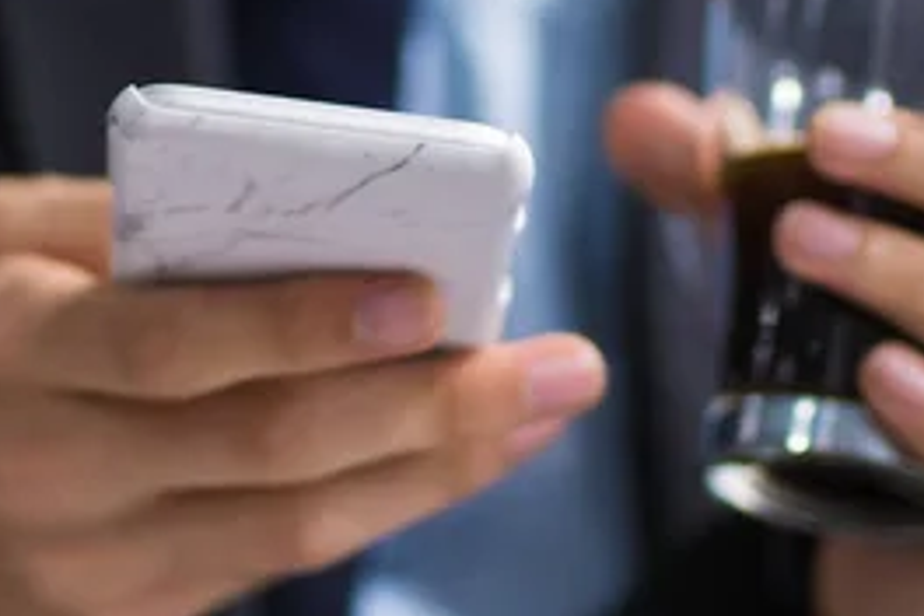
Query: Depth to the white smartphone, please.
Result: 37.4 centimeters.
Query: Give the depth of the clear drinking glass relative to the camera.
Result: 48.5 centimeters.
